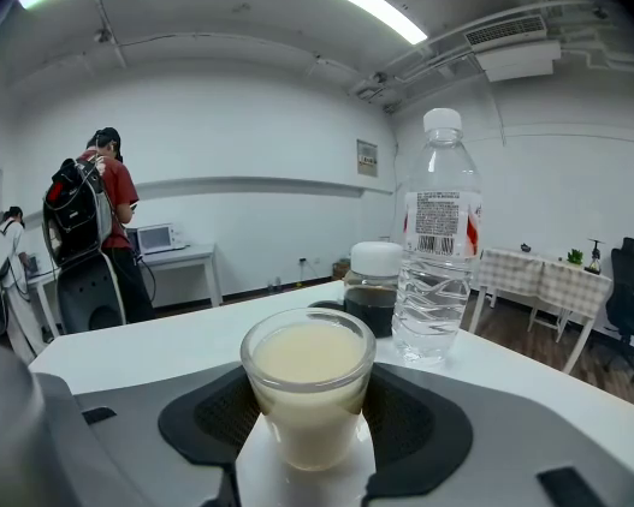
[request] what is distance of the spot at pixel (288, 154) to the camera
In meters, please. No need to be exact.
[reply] Somewhere near 2.15 m.
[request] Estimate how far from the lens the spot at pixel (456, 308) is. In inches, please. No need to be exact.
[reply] 5 in.
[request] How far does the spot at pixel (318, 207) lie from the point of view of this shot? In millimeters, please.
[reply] It's roughly 2532 mm from the lens.
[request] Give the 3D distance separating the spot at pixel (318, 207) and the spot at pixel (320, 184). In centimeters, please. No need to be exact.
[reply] Best guess: 32 cm.
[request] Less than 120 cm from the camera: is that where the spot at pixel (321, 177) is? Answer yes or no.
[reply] no
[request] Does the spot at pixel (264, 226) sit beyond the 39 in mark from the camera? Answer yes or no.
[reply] yes
